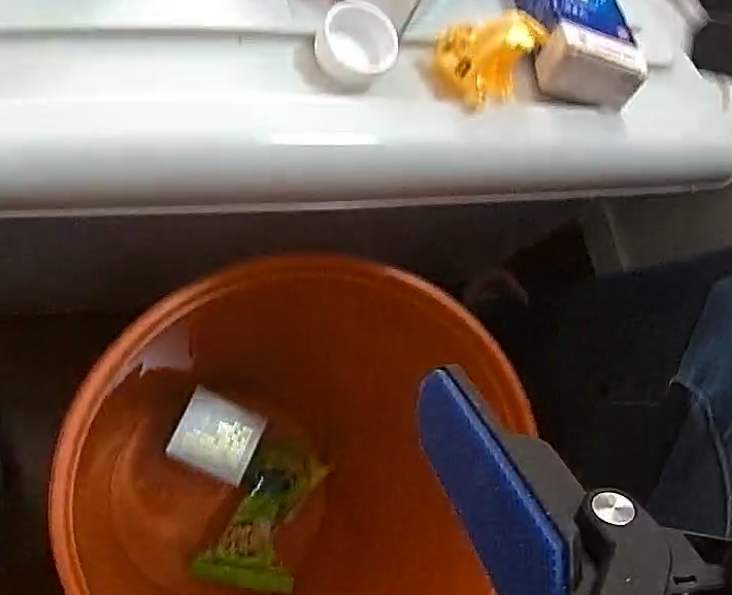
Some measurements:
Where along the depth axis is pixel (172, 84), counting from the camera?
219 mm.
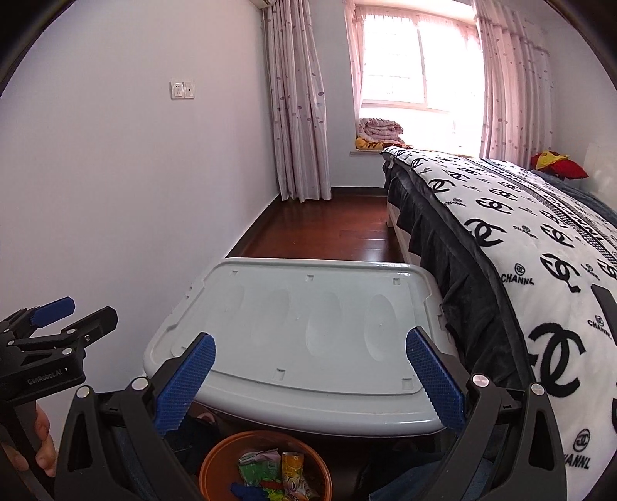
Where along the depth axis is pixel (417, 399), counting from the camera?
321 mm.
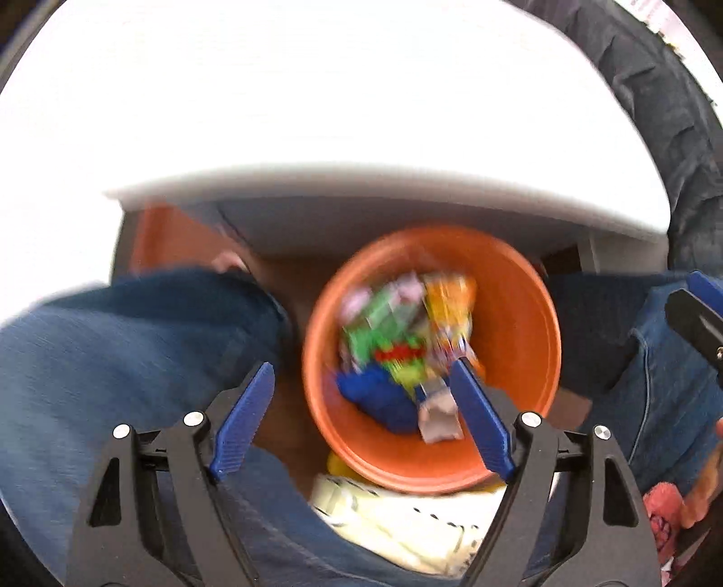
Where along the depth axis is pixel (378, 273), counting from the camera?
270 mm.
